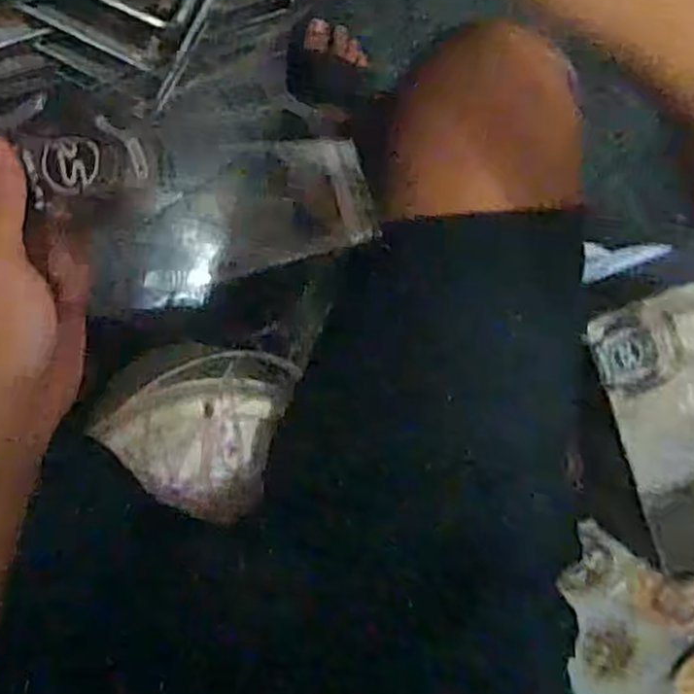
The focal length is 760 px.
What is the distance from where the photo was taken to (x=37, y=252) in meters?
0.323

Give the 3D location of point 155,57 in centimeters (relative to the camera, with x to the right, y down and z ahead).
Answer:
(-15.7, -23.7, 58.5)

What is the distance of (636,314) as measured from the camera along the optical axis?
71.0 cm

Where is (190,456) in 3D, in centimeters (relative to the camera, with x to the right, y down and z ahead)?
(-12.6, 8.3, 62.0)

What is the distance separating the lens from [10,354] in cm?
32.3

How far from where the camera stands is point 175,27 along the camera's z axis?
1.940ft

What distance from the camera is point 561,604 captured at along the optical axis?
1.850ft

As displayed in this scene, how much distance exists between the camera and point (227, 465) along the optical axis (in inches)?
24.59

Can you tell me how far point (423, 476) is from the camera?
0.608m

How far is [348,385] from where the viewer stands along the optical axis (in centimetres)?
63.3

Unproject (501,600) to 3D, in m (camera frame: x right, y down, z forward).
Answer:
(0.096, 0.160, 0.574)

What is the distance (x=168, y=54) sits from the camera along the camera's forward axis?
593mm
